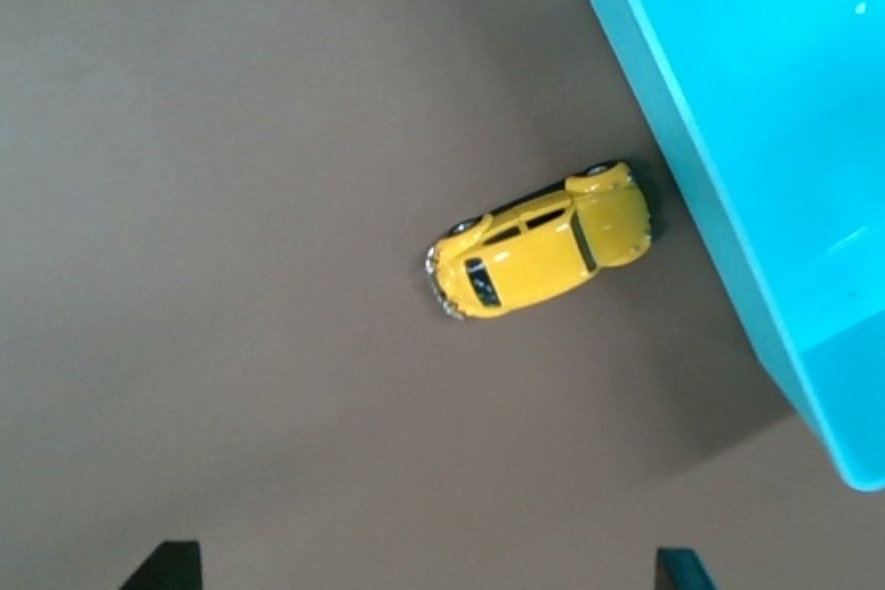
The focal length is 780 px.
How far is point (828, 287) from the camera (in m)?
0.412
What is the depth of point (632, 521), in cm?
44.8
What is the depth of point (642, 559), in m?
0.458
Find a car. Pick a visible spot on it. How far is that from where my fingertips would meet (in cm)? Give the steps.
Where the fingertips would meet: at (435, 563), depth ~ 16.4 cm
Car: at (540, 241), depth ~ 35.6 cm
Forward = object depth - fingertip depth = 35.6 - 16.4 = 19.2 cm
Right of the fingertips ~ 3.6 cm
Down from the fingertips ~ -7.8 cm
Total distance = sqrt(forward**2 + right**2 + down**2) = sqrt(19.2**2 + 3.6**2 + (-7.8)**2) = 21.0 cm
